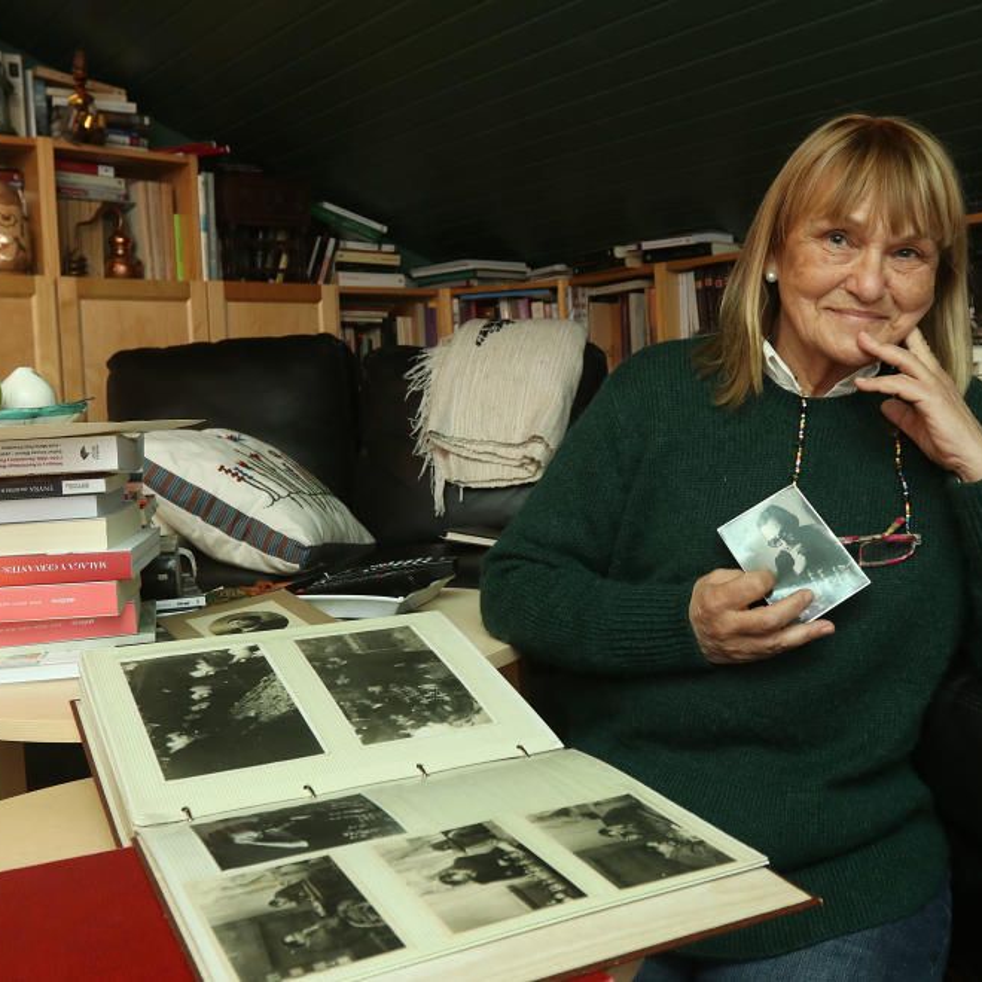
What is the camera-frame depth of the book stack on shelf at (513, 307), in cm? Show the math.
Edge pixels: (454, 307), (558, 302)
Real span parallel to the image plane ≈ 36.7 cm
Apparent span = sqrt((558 - 454)^2 + (307 - 302)^2) = 104 px
Focal length ≈ 1120 px
Depth = focal length * real span / apparent span = 1120 * 36.7 / 104 = 395.2 cm
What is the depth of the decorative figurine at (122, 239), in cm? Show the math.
Edge pixels: (122, 209), (122, 278)
Real span parallel to the image plane ≈ 21.0 cm
Apparent span = 278 - 209 = 69 px
Depth = focal length * real span / apparent span = 1120 * 21.0 / 69 = 340.9 cm
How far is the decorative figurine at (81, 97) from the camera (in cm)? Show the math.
Edge pixels: (82, 51), (76, 143)
Real span parallel to the image plane ≈ 27.4 cm
Apparent span = sqrt((82 - 76)^2 + (143 - 51)^2) = 92 px
Depth = focal length * real span / apparent span = 1120 * 27.4 / 92 = 333.6 cm
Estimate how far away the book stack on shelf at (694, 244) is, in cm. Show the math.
Edge pixels: (638, 251), (737, 240)
Real span parallel to the image plane ≈ 30.9 cm
Apparent span = sqrt((737 - 638)^2 + (251 - 240)^2) = 100 px
Depth = focal length * real span / apparent span = 1120 * 30.9 / 100 = 346.1 cm
